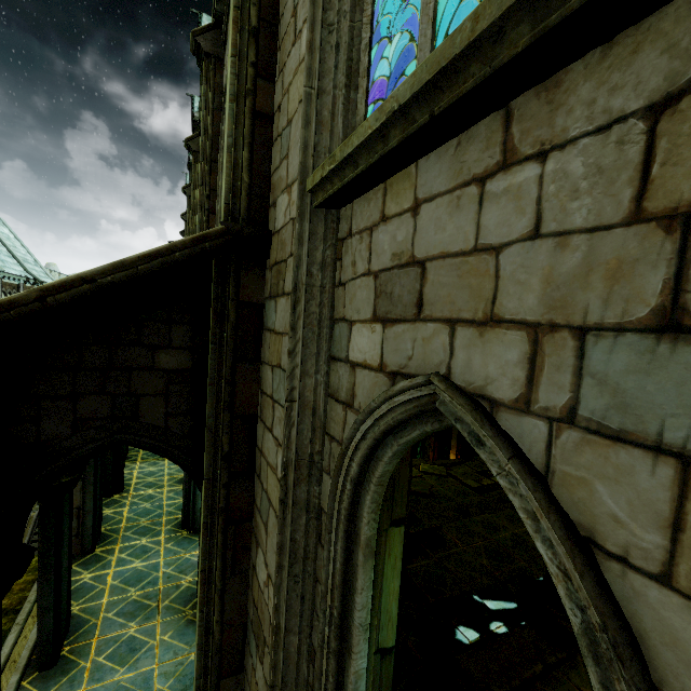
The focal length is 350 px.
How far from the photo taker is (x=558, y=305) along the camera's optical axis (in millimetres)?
1300

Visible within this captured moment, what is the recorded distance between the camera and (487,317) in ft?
5.28

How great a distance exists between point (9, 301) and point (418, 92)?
3542 millimetres

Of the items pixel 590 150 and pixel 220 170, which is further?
pixel 220 170

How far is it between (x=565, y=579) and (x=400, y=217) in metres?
2.02

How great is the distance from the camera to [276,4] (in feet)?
13.0

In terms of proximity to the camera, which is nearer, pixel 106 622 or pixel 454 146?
pixel 454 146

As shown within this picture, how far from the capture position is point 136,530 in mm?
9555

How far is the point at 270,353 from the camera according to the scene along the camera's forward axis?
382 centimetres

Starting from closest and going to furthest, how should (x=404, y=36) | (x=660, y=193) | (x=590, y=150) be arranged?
(x=660, y=193), (x=590, y=150), (x=404, y=36)

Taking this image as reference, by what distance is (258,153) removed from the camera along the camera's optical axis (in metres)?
4.02

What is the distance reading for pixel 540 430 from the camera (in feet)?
4.44

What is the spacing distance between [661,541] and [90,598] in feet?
32.7

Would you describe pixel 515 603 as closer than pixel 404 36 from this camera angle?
No

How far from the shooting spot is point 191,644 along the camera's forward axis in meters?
6.36

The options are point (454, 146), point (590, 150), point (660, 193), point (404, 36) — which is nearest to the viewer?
point (660, 193)

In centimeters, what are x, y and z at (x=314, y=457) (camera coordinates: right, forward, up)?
(-29, 324, -105)

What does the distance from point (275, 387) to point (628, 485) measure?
298cm

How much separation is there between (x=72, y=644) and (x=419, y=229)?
9.08m

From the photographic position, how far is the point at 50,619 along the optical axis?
5691 mm

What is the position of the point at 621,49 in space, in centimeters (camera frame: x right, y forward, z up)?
(91, 114, 98)

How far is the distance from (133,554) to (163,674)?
11.8 ft

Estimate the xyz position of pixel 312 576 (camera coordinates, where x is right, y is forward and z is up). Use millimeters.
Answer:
(-312, 3271, -2183)
